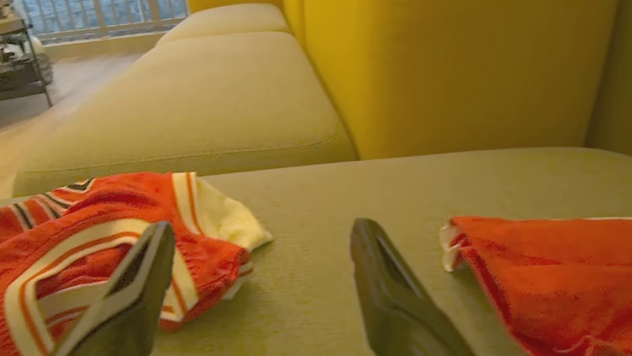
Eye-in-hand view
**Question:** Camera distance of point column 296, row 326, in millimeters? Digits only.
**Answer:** 273

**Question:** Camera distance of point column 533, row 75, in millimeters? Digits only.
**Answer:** 625

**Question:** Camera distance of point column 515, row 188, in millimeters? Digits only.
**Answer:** 434

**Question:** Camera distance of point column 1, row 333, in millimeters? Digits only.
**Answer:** 204

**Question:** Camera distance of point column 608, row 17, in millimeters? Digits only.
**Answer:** 610

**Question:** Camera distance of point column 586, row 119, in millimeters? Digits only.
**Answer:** 671

